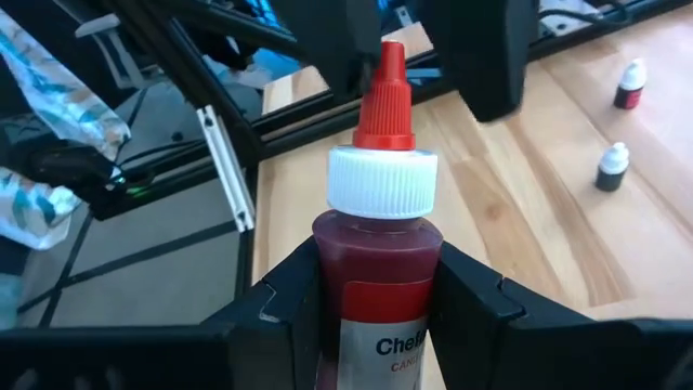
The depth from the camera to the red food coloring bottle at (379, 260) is 8 cm.
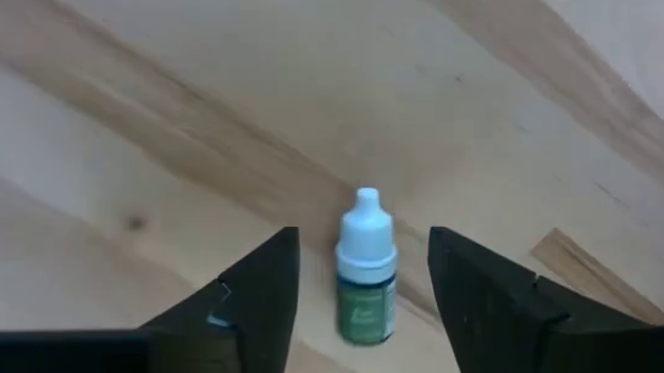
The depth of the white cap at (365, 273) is 12 cm.
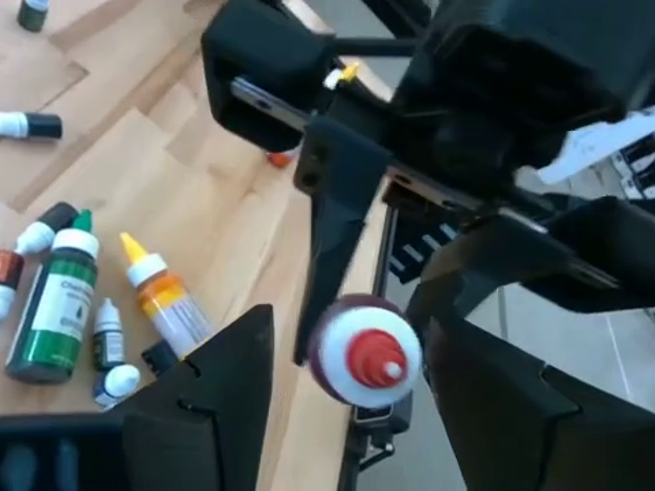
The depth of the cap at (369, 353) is 11 cm.
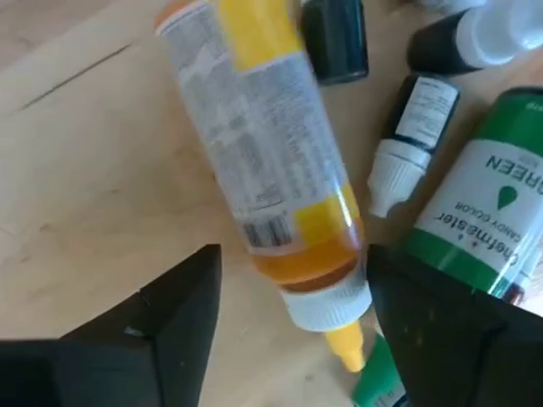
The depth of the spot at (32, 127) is 11 cm.
